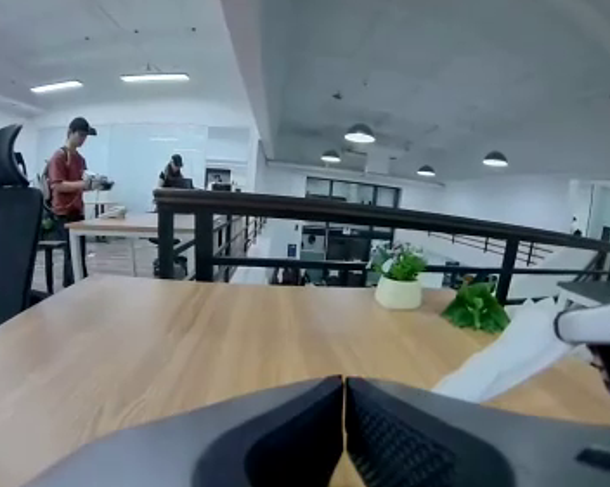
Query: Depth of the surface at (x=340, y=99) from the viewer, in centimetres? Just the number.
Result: 479.5
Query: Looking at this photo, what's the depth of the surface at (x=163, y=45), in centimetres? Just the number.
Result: 373.7
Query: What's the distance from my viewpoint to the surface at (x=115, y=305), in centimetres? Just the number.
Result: 54.4
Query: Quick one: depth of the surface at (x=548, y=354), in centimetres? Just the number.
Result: 13.7
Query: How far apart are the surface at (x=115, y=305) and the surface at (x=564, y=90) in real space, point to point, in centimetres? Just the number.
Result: 581.6
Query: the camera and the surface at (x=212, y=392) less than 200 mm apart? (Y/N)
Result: N
